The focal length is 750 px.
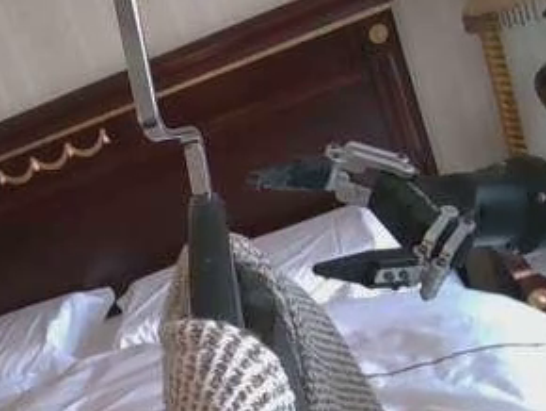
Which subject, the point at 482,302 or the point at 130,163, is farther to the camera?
the point at 130,163

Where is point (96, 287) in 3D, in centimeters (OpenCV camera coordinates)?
(-51.5, 23.9, 212.6)

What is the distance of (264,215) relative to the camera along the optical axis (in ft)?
6.725

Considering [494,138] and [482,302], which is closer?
[482,302]

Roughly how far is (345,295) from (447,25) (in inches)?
31.64

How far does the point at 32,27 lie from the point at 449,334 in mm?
1396

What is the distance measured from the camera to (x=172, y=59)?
195.0 cm

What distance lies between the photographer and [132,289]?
6.512 feet

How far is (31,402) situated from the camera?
1412mm

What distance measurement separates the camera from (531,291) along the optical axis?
1560 mm

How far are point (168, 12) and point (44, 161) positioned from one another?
522mm

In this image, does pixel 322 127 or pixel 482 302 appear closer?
pixel 482 302

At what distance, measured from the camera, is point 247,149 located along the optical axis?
200.4cm

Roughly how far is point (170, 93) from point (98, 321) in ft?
2.128

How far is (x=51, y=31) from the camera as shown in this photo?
6.535ft

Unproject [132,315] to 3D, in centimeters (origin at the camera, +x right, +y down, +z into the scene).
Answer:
(-33.8, 26.7, 175.8)

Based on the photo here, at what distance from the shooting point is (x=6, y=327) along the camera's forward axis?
2.017 m

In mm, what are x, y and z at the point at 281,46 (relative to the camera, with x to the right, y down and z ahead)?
(17, -393, 1932)

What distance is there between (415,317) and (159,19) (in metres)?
1.108

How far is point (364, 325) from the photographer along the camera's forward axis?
1.317m

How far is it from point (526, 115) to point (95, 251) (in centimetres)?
120.1
